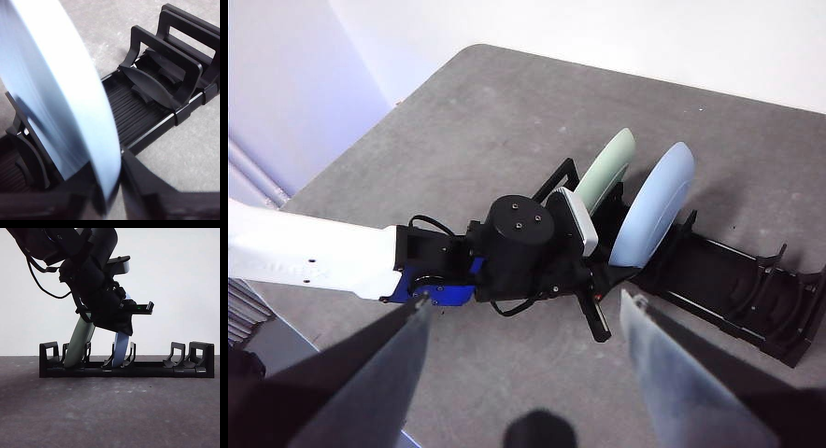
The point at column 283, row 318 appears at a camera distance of 719 mm.
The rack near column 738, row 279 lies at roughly 576 mm from the camera.
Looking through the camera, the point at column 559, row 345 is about 586 mm away.
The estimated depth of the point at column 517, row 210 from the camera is 393 mm.
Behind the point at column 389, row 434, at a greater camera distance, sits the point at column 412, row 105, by 916 mm.
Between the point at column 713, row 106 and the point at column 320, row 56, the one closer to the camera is the point at column 713, row 106.
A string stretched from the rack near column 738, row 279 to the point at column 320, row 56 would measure 1476 mm.
